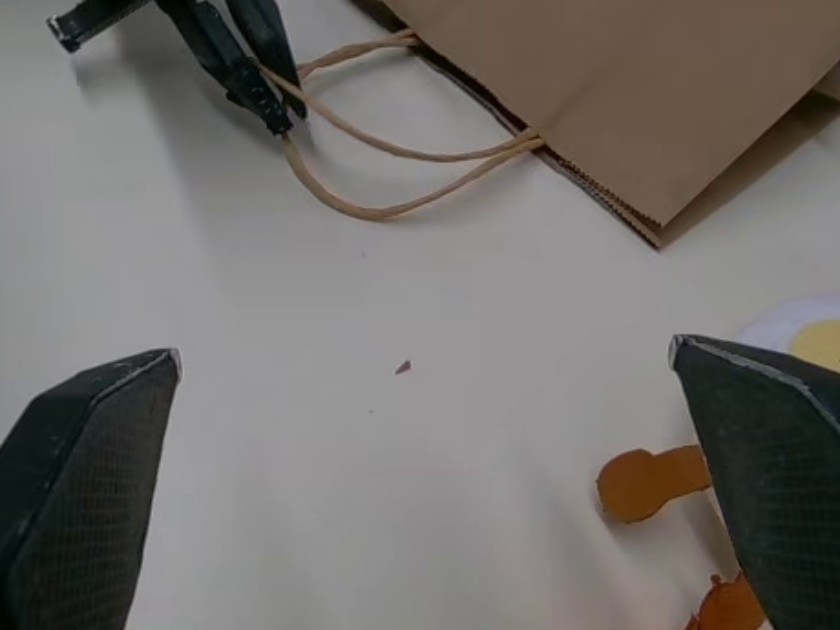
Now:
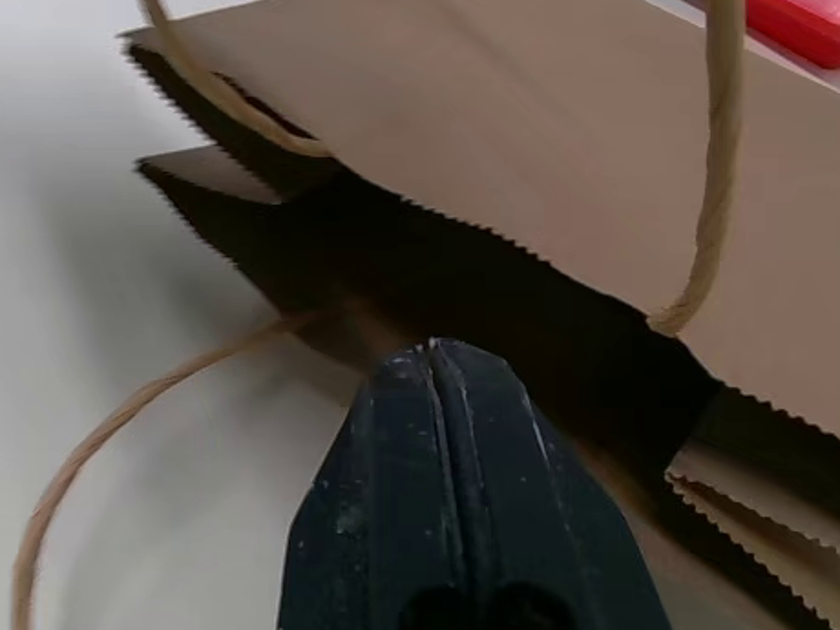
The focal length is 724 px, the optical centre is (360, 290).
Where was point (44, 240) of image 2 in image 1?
out of view
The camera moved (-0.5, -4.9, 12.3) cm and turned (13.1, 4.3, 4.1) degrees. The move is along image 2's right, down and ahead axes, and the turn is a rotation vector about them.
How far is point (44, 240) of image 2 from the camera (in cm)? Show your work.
Match in image 1: out of view, so can't triangulate
Estimated depth ≈ 21.7 cm
